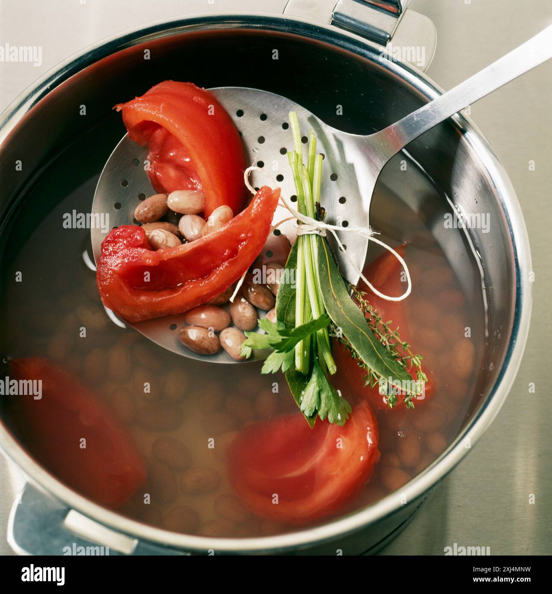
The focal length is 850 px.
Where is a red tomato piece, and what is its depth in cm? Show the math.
Position in the image: (180, 264)
Endpoints: (101, 295), (269, 228)
Size in pixels = √((269 − 101)² + (295 − 228)²) = 181 px
True size ≈ 6.8 cm
Depth = focal length × true size ÷ size in pixels = 850 × 6.8 ÷ 181 = 31.9 cm
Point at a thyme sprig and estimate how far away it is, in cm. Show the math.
Position in the image: (389, 345)
Endpoints: (350, 285), (413, 407)
Size in pixels = √((413 − 350)² + (407 − 285)²) = 137 px
True size ≈ 5.1 cm
Depth = focal length × true size ÷ size in pixels = 850 × 5.1 ÷ 137 = 31.6 cm
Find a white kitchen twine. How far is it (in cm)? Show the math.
Position in the image: (323, 231)
Endpoints: (244, 179), (410, 284)
Size in pixels = √((410 − 244)² + (284 − 179)²) = 196 px
True size ≈ 7.3 cm
Depth = focal length × true size ÷ size in pixels = 850 × 7.3 ÷ 196 = 31.7 cm
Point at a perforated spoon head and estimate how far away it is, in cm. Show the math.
Position in the image: (274, 160)
Endpoints: (91, 234), (362, 153)
Size in pixels = √((362 − 91)² + (234 − 153)²) = 283 px
True size ≈ 11.4 cm
Depth = focal length × true size ÷ size in pixels = 850 × 11.4 ÷ 283 = 34.2 cm
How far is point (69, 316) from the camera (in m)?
0.343
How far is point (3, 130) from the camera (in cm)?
31.0
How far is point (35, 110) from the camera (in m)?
0.317
